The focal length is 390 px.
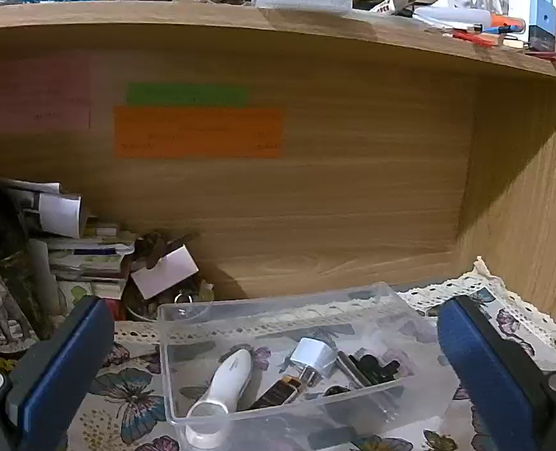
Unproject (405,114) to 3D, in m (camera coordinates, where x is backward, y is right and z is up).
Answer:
(-0.525, 0.183, 0.156)

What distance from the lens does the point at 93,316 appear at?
3.81 inches

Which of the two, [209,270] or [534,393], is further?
[209,270]

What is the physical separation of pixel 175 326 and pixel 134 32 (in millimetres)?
301

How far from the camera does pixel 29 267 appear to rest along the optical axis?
0.292 meters

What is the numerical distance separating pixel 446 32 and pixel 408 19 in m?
0.042

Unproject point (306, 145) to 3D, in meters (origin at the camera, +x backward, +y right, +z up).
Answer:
(-0.502, 0.037, 0.103)

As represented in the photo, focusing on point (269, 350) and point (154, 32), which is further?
point (269, 350)

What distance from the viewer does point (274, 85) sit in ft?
1.515

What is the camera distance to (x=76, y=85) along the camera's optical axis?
1.297 feet

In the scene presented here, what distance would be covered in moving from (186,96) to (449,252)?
0.499 metres

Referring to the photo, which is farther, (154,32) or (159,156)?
(159,156)

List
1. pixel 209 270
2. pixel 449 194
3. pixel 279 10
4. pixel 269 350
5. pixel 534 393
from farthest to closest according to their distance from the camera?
pixel 449 194
pixel 209 270
pixel 269 350
pixel 279 10
pixel 534 393

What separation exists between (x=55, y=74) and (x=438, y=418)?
0.561m

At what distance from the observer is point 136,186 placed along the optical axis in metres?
0.460

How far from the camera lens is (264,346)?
0.448 meters

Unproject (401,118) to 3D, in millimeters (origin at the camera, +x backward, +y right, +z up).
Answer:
(-525, 176, 150)

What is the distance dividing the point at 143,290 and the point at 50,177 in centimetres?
18.2

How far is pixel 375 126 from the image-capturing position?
0.519 metres

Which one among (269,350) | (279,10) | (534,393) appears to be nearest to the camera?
(534,393)

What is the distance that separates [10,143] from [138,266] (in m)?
0.224

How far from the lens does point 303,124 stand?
19.33 inches

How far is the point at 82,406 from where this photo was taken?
0.315 metres
